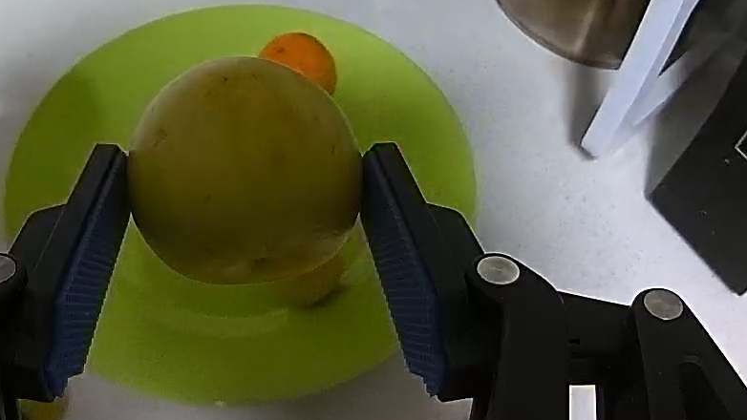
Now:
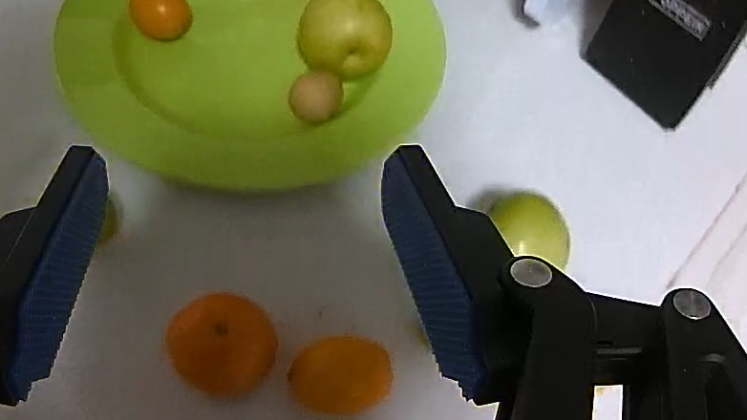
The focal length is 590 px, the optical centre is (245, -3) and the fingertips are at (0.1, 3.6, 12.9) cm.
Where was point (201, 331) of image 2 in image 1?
out of view
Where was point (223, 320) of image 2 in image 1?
out of view
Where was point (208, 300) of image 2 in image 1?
out of view
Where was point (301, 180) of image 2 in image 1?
[282, 387]
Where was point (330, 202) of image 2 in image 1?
[309, 417]
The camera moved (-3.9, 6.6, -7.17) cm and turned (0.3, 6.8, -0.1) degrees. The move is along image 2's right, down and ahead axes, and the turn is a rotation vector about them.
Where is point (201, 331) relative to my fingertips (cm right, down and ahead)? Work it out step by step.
Same point in image 1: out of view, so can't triangulate
Depth: about 18.4 cm
Right of the camera: about -1.6 cm
Down from the camera: about 11.8 cm
Offset = (right, down, depth) - fingertips = (-1.6, 11.8, 18.4) - (0.1, 3.6, 12.9) = (-1.7, 8.2, 5.5) cm
If I closed now, would that point be between the fingertips? no
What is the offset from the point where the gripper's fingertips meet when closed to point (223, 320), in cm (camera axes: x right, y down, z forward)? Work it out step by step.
Same point in image 1: out of view, so can't triangulate
Depth: about 18.6 cm
Right of the camera: about -0.8 cm
Down from the camera: about 11.4 cm
Offset = (right, down, depth) - fingertips = (-0.8, 11.4, 18.6) - (0.1, 3.6, 12.9) = (-0.9, 7.8, 5.7) cm
If I closed now, would that point be between the fingertips? no
